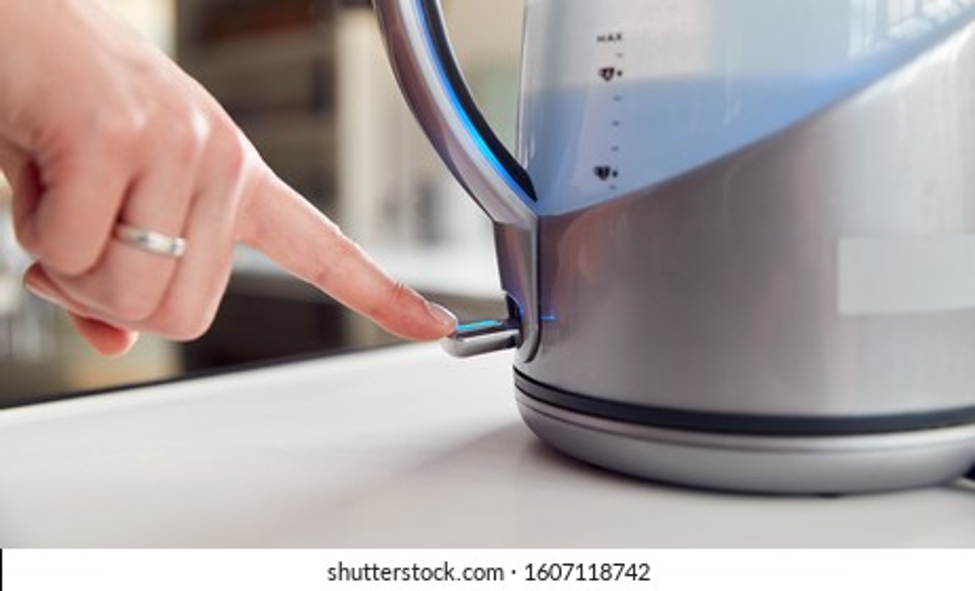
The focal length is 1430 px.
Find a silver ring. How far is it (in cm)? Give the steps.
Position in the image: (150, 241)
Opposite edges: (115, 231), (184, 250)
Size in the image = √((184 - 115)² + (250 - 231)²) = 72 px
Actual size ≈ 1.9 cm
Depth = focal length × actual size / size in the image = 1430 × 1.9 / 72 = 37.7 cm
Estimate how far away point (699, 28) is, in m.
0.402
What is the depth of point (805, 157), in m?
0.391
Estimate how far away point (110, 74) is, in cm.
37.4
